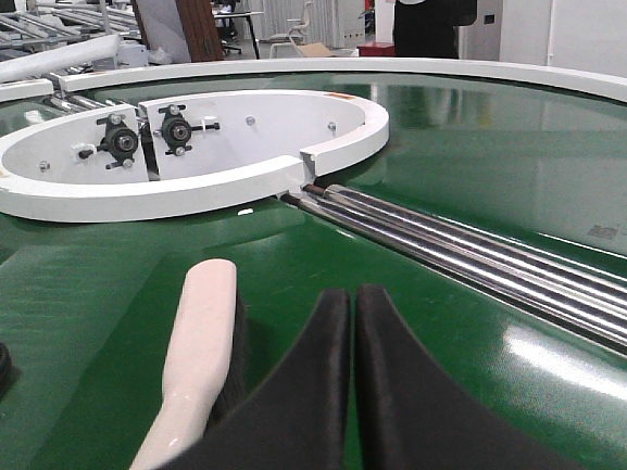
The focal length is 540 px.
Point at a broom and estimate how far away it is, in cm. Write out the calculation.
Position in the image: (201, 352)
Edge pixels: (166, 361), (243, 383)
Apparent span = sqrt((243 - 166)^2 + (383 - 361)^2) = 80 px
Physical span ≈ 4.7 cm
Depth = focal length * physical span / apparent span = 540 * 4.7 / 80 = 31.7 cm
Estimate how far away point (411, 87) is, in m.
1.345
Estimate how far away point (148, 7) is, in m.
2.178
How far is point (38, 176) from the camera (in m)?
0.876
